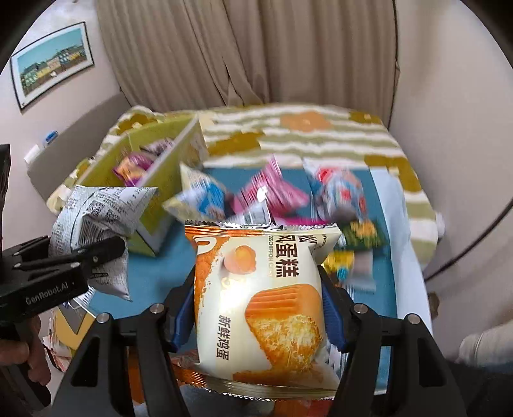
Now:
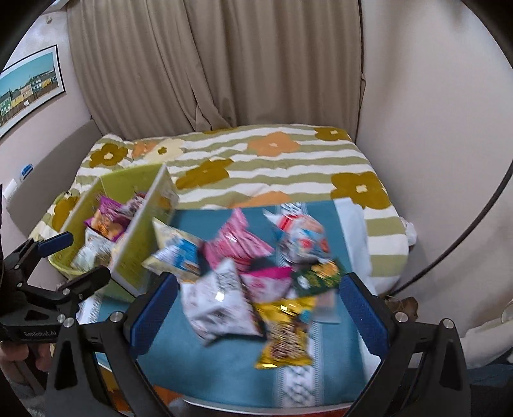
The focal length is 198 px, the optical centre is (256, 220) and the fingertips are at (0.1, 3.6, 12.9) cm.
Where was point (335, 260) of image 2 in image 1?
[374, 220]
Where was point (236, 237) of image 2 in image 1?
[269, 183]
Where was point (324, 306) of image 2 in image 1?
[361, 268]
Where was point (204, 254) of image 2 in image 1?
[231, 205]
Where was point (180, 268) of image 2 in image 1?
[203, 214]
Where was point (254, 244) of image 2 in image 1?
[288, 192]
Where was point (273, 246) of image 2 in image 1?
[309, 197]
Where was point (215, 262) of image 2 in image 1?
[243, 210]
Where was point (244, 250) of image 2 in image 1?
[277, 197]
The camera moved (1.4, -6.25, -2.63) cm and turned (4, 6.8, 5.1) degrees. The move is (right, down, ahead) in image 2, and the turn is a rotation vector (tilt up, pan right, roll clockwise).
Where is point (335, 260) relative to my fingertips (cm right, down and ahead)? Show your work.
Match in image 1: (374, 220)
Lens distortion: too large to triangulate
Depth by eye: about 31.2 cm
Right of the camera: about 13.4 cm
Down from the camera: about 6.8 cm
From the fingertips = (right, down, depth) - fingertips = (13.4, 6.8, 31.2) - (0.1, 3.6, 12.9) = (13.3, 3.2, 18.3) cm
Between the fingers? no
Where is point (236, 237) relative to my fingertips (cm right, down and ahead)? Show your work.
Match in image 1: (269, 183)
Lens distortion: small
With the camera's turn undone = (269, 183) rotated by (-4, -6.8, -5.1) degrees = (243, 197)
Shift in y = 197 - 237 = -40 px
Pixels from centre = 197 - 220 = -23 px
Depth = (focal length * move down - pixels from centre * move ahead) / shift = (198 * (-6.25) - (-23) * (-2.63)) / (-40) = (-1237.5 - 60.49) / (-40) = -1297.99 / (-40) = 32.4 cm
Right of the camera = (x - centre x) * depth / focal length = (236 - 256) * 32.4 / 198 = -3.3 cm
Down from the camera = (y - centre y) * depth / focal length = (237 - 220) * 32.4 / 198 = 2.8 cm
From the fingertips = (right, down, depth) - fingertips = (-3.3, 2.8, 32.4) - (0.1, 3.6, 12.9) = (-3.4, -0.8, 19.5) cm
Between the fingers? no
